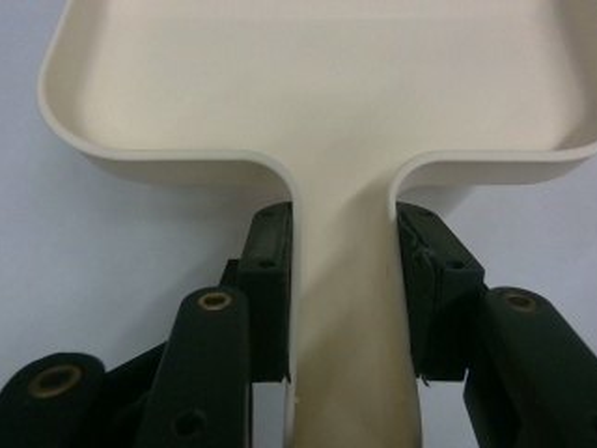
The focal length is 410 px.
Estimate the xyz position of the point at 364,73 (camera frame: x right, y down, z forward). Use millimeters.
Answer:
(21, -48, 129)

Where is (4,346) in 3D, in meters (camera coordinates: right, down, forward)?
(-0.108, 0.045, 0.150)

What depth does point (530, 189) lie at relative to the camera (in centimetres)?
17.0

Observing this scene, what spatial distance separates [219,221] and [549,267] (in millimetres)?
133

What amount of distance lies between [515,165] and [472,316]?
4.3 cm

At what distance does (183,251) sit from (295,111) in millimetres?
74

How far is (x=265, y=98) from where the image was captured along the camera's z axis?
0.419 feet

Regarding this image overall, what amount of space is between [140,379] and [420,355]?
1.94 inches

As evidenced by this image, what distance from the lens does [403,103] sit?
0.402 ft

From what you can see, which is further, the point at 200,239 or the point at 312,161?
the point at 200,239

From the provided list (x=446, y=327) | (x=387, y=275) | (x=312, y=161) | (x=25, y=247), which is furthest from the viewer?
(x=25, y=247)

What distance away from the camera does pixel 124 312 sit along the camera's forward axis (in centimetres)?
15.4

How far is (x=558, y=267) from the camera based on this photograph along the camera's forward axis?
0.158 metres

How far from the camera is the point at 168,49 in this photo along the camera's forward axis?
0.136 metres

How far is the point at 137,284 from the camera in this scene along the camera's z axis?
157 mm

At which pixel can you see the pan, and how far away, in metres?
(338,75), 0.129 metres

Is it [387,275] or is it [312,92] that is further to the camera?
[312,92]

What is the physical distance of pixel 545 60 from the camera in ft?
0.412
